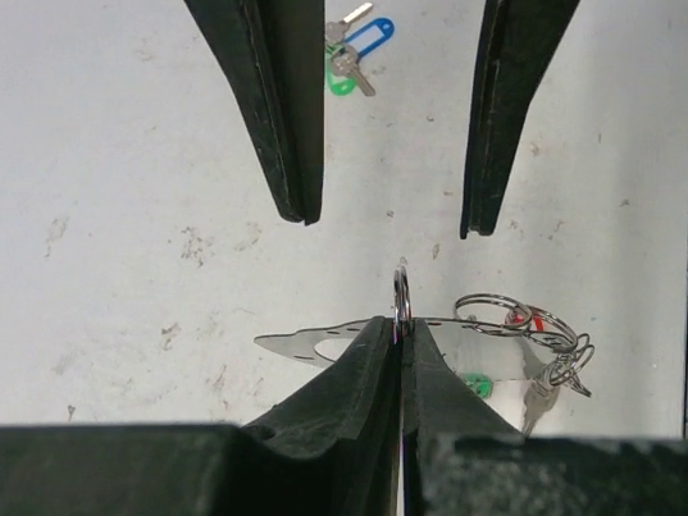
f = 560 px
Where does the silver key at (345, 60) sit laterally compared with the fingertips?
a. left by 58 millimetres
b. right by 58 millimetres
a. left by 58 millimetres
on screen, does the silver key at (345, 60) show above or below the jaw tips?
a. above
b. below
a. above
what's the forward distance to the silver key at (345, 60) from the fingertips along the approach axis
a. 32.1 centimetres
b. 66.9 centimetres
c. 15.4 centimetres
a. 32.1 centimetres
